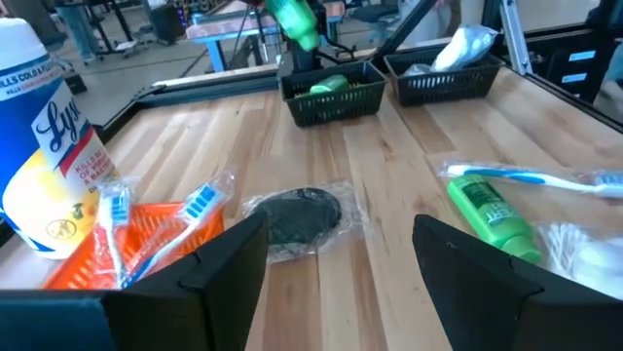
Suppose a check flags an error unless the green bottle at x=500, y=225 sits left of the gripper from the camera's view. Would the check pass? no
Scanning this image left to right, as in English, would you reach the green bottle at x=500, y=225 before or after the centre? after
